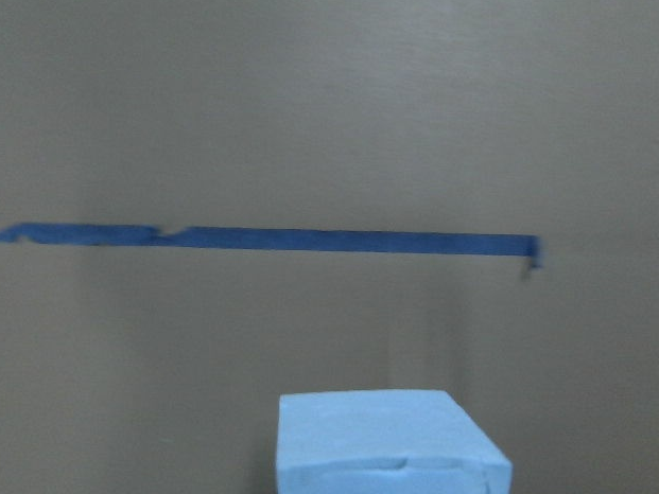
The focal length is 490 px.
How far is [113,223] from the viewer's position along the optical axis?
231 millimetres

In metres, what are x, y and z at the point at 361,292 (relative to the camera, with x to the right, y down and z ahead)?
(0.015, 0.021, 0.231)

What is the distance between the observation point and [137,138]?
234mm

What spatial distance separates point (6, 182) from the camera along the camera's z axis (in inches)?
9.11

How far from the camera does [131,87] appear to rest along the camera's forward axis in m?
0.236

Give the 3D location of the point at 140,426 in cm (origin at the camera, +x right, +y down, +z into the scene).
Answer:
(-8.7, 8.2, 22.5)

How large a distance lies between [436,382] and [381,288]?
1.98 inches

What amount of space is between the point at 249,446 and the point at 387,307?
0.090m

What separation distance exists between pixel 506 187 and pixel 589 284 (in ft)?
0.199

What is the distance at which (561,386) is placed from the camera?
0.230 m

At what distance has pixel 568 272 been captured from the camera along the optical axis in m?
0.233

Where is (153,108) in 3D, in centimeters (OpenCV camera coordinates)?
(-8.4, -6.6, 23.5)

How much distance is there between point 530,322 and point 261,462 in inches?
5.54

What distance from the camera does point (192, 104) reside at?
0.773ft

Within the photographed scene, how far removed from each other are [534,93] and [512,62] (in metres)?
0.019

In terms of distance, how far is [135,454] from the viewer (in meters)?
0.224

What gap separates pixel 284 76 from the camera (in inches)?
9.35
